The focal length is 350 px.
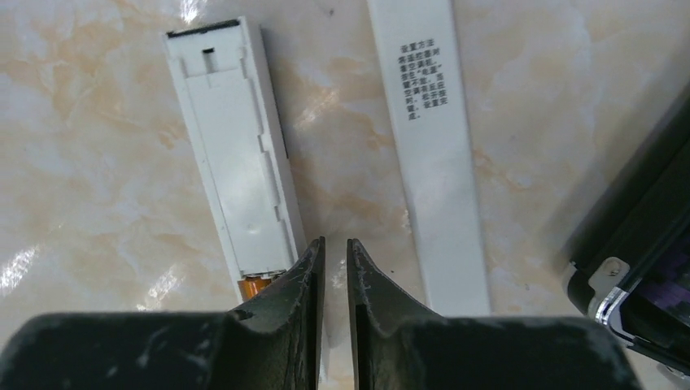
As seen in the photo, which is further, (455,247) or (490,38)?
(455,247)

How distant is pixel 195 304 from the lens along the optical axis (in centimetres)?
17.2

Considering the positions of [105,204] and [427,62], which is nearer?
[427,62]

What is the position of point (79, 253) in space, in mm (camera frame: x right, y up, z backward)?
(-127, -27, -166)

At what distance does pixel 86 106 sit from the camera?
143 millimetres

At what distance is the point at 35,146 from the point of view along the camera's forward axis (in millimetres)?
150

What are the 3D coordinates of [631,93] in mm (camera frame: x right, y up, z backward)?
(110, 40, -133)

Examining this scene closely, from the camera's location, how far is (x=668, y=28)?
12.6cm

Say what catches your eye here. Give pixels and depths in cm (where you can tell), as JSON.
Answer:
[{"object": "orange-brown battery", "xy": [252, 284]}, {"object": "remote control", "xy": [234, 154], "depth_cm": 12.1}, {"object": "loose white cover strip", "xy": [430, 138], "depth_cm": 14.2}]

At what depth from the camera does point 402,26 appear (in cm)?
12.9

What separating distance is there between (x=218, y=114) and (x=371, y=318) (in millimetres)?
85

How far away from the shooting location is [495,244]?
155 millimetres

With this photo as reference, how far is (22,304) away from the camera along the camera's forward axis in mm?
176

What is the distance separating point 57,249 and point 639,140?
10.25 inches

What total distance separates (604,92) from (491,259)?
80 millimetres

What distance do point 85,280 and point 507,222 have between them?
0.657ft

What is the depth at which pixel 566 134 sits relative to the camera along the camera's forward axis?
0.139m

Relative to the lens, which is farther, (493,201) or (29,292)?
(29,292)
